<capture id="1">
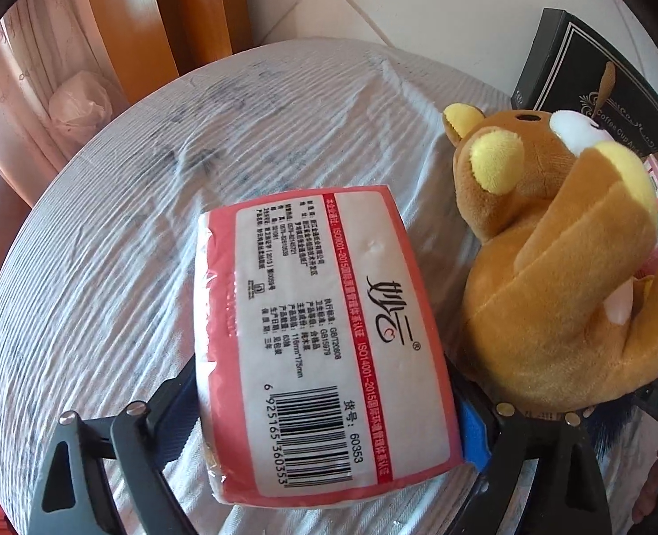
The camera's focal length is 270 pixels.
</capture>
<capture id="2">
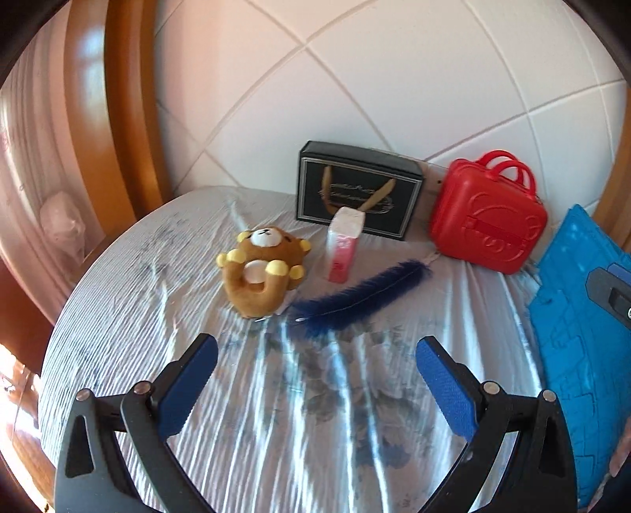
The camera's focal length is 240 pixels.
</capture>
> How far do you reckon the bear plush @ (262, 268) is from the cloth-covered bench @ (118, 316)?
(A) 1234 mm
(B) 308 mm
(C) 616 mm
(B)
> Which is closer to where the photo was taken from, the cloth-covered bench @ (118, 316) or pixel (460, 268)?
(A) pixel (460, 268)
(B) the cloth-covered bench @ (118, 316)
(B)
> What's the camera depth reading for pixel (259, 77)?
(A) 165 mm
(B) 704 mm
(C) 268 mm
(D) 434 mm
(D)
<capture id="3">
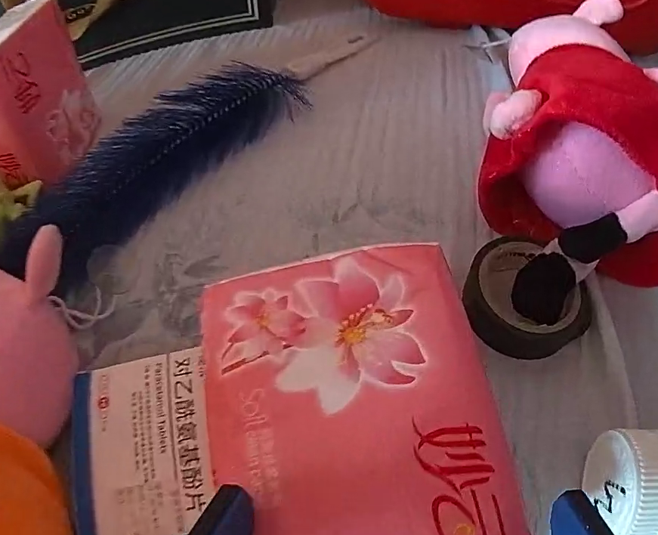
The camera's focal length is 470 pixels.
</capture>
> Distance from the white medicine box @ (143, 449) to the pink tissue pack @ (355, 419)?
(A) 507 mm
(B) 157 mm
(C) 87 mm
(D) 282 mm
(C)
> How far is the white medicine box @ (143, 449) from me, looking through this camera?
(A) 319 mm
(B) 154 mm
(B)
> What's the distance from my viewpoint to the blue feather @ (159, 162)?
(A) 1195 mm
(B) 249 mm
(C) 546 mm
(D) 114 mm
(B)
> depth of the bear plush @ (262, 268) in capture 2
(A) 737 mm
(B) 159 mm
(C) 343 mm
(C)
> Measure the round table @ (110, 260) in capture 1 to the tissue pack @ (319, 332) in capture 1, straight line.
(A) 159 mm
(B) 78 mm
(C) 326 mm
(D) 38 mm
(A)
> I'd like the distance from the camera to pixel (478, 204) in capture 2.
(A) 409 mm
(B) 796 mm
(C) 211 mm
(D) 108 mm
(A)
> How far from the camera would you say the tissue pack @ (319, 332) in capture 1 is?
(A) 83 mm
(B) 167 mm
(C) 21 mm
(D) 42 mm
(A)
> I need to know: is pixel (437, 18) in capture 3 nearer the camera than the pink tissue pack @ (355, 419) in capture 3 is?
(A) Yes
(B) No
(B)
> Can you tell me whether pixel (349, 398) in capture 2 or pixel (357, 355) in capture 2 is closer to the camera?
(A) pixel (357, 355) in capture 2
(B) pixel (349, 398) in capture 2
(B)
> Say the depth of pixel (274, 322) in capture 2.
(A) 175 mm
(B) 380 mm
(B)
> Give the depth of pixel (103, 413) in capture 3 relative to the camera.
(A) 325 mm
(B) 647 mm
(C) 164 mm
(C)
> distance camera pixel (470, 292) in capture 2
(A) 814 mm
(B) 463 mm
(B)
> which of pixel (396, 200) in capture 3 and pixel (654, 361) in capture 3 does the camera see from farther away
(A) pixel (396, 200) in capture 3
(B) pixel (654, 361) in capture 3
(A)
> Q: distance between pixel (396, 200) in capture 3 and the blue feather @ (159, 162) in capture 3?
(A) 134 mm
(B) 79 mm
(A)
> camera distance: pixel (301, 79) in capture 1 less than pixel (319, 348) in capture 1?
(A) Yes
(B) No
(B)
